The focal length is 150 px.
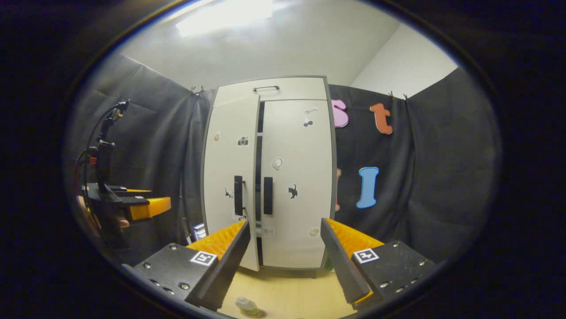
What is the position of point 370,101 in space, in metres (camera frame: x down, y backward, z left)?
(-0.517, -0.816, -0.649)

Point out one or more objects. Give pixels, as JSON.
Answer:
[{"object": "cabinet", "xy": [230, 165]}, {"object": "small green bottle", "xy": [247, 305]}]

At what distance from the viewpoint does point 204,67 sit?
4.475ft

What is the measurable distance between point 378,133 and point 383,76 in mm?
1110

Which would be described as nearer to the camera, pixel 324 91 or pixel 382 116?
pixel 324 91

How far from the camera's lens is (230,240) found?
0.327 feet

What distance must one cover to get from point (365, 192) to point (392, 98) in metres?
0.906

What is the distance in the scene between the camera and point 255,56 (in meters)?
1.360

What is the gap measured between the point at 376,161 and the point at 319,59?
1738 mm

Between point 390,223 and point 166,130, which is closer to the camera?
point 166,130

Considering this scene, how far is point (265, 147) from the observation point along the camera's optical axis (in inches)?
19.33

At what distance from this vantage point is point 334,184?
459 mm

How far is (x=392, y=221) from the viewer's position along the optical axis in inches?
30.18

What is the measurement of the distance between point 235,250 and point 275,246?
1.471 feet

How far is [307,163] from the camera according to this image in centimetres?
47.3

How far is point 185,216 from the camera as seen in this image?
2.807 ft

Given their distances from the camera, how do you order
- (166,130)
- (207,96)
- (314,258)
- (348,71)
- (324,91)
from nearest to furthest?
(314,258) → (324,91) → (166,130) → (207,96) → (348,71)

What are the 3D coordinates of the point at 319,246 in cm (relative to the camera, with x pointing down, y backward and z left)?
(35.5, -43.7, -13.6)
